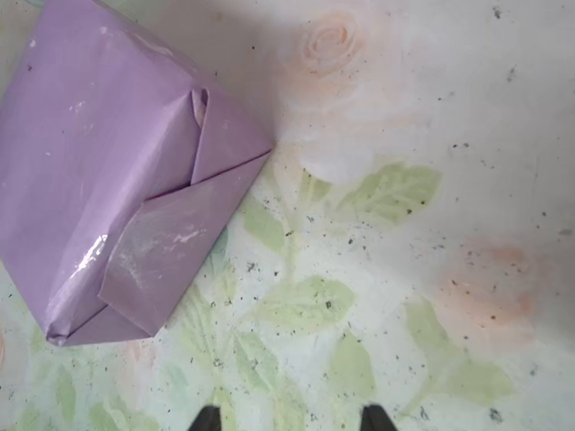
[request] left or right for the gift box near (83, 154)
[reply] left
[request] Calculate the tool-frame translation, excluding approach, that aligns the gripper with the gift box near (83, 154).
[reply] 0.102m to the left, then 0.023m up
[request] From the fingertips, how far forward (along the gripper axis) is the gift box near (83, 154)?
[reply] 0.124m
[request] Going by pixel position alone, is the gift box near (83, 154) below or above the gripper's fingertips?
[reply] above
